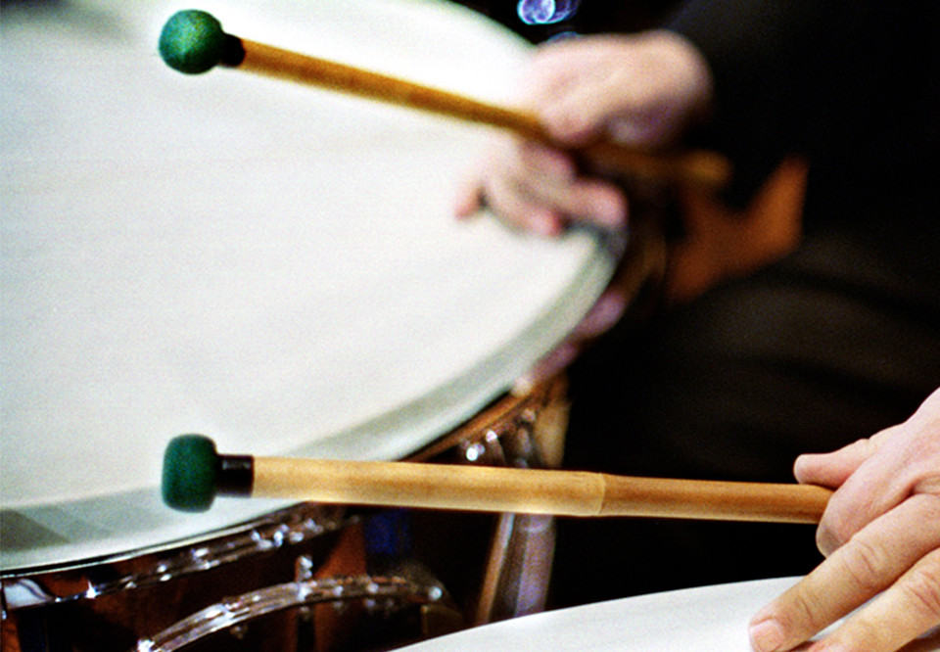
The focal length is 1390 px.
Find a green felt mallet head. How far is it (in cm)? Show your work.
Position in the image: (196, 42)
Edges: (160, 35), (237, 50)
Size in pixels = √((237 − 160)² + (50 − 35)²) = 78 px
Real size ≈ 3.6 cm
Depth = focal length × real size / size in pixels = 1390 × 3.6 / 78 = 64.2 cm
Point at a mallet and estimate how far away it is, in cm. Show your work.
Position in the image: (471, 489)
Edges: (167, 474), (823, 503)
Size in pixels = √((823 − 167)² + (503 − 474)²) = 657 px
Real size ≈ 22.5 cm
Depth = focal length × real size / size in pixels = 1390 × 22.5 / 657 = 47.6 cm
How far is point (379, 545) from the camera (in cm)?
57.2
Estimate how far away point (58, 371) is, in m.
0.612
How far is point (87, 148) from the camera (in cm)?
79.9
